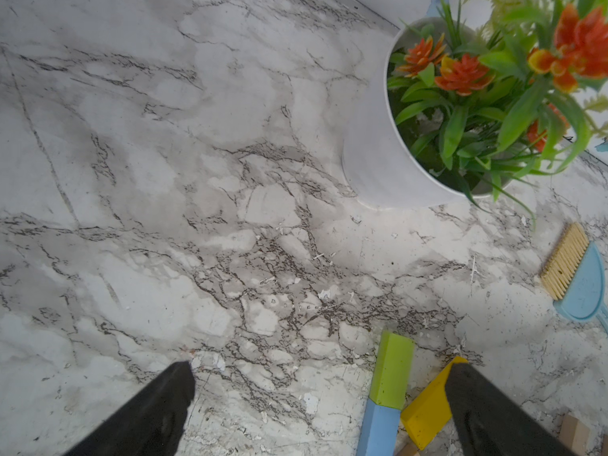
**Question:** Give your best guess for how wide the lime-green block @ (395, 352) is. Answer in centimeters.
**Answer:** about 3.4 centimeters

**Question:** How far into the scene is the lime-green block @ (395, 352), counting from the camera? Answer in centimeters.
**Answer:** about 25.9 centimeters

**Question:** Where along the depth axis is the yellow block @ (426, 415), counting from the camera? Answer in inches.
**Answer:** about 10.2 inches

